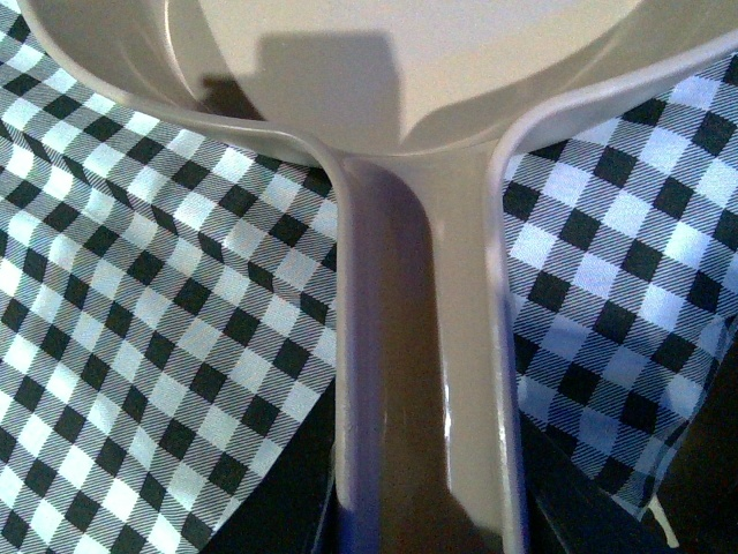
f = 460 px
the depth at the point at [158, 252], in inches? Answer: 6.2 in
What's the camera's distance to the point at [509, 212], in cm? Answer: 14.1 cm
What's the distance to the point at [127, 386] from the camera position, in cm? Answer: 15.4 cm
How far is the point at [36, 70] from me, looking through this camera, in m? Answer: 0.181 m
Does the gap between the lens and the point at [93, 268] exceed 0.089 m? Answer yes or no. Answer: yes
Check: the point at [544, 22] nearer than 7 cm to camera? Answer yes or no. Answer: no
